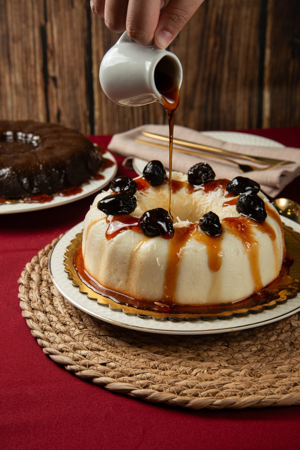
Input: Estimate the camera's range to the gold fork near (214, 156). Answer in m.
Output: 1.011 m
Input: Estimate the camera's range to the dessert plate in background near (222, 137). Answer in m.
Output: 1.154 m
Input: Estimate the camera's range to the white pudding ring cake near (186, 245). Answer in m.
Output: 0.643 m
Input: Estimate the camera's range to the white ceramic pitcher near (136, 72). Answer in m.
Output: 0.626 m
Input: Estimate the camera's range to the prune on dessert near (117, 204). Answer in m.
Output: 0.678 m
